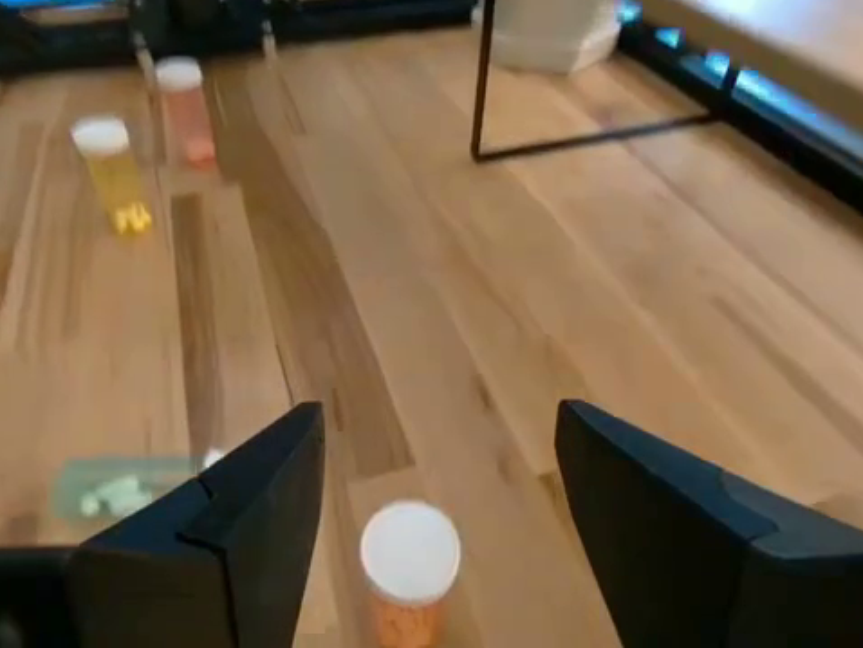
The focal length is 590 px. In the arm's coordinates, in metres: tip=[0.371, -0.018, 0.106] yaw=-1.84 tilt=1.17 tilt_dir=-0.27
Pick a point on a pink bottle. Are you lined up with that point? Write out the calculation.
Pink bottle: at (176, 71)
Spot straight below the gripper: (438, 558)
Gap right in the image: about -0.149 m
Gap up in the image: about 0.305 m
Image right, in the arm's axes = (cos(yaw), sin(yaw)) = (cos(-1.84), sin(-1.84)) = (-0.266, -0.964)
Image up, in the arm's axes = (-sin(yaw), cos(yaw)) = (0.964, -0.266)
Move = gap right * image right + gap up * image up = -0.149 * (-0.266, -0.964) + 0.305 * (0.964, -0.266) = (0.334, 0.063) m
Goal = tip + move = (0.371, -0.018) + (0.334, 0.063) = (0.705, 0.045) m
Length of the move = sqrt(0.334^2 + 0.063^2) = 0.340 m
Lined up (within 0.02 m)? 0.340 >= 0.02, so no
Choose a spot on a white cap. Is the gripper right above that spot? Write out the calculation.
White cap: at (408, 547)
Spot straight below the gripper: (438, 558)
Gap right in the image: about -0.008 m
Gap up in the image: about 0.003 m
Image right, in the arm's axes = (cos(yaw), sin(yaw)) = (cos(-1.84), sin(-1.84)) = (-0.266, -0.964)
Image up, in the arm's axes = (-sin(yaw), cos(yaw)) = (0.964, -0.266)
Move = gap right * image right + gap up * image up = -0.008 * (-0.266, -0.964) + 0.003 * (0.964, -0.266) = (0.005, 0.007) m
Goal = tip + move = (0.371, -0.018) + (0.005, 0.007) = (0.376, -0.011) m
Length of the move = sqrt(0.005^2 + 0.007^2) = 0.009 m
Lined up (within 0.02 m)? 0.009 < 0.02, so yes
